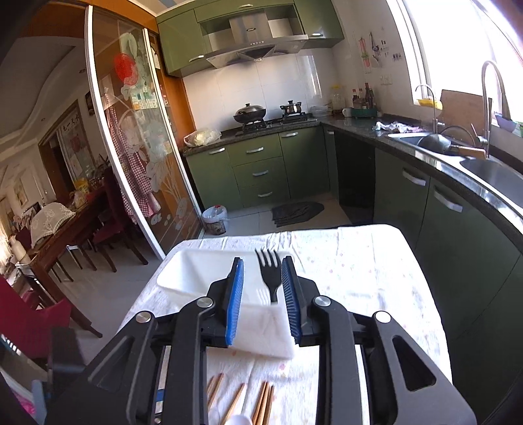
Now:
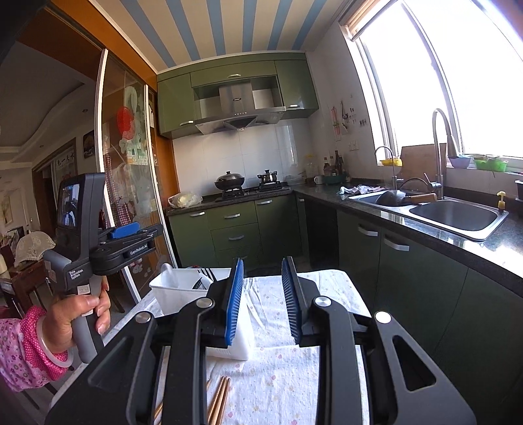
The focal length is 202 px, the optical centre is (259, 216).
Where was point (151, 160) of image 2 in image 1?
[160, 102]
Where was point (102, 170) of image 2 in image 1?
[105, 126]
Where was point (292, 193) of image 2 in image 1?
[319, 125]
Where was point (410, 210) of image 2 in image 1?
[460, 162]
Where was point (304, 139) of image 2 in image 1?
[329, 69]
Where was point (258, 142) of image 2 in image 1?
[278, 72]
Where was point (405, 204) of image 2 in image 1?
[452, 153]
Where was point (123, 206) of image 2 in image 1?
[134, 155]
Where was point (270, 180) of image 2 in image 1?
[294, 112]
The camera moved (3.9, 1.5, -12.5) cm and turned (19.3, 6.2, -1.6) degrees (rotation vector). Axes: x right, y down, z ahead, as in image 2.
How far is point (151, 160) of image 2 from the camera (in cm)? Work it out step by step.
Match in image 1: (160, 102)
Lens distortion: too large to triangulate
Depth by eye ~ 164.6 cm
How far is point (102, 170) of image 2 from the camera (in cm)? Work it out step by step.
Match in image 1: (105, 126)
Lens distortion: too large to triangulate
Depth by eye ~ 90.2 cm
